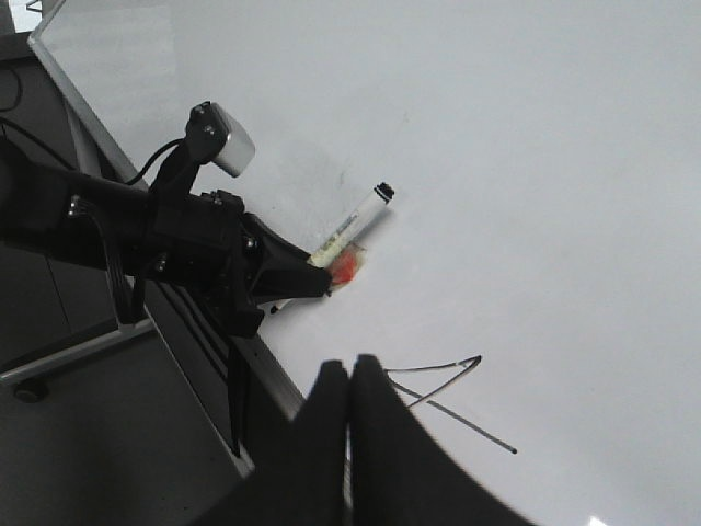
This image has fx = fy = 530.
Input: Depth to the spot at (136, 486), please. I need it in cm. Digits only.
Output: 121.6
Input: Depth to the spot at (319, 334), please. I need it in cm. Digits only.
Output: 42.2
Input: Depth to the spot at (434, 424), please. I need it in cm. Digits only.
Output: 36.0
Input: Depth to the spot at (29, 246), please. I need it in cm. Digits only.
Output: 30.1
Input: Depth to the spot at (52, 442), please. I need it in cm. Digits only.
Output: 127.8
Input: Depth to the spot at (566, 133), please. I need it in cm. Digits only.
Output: 37.5
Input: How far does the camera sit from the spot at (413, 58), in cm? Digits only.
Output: 46.2
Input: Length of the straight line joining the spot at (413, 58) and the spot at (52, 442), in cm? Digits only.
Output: 127.7
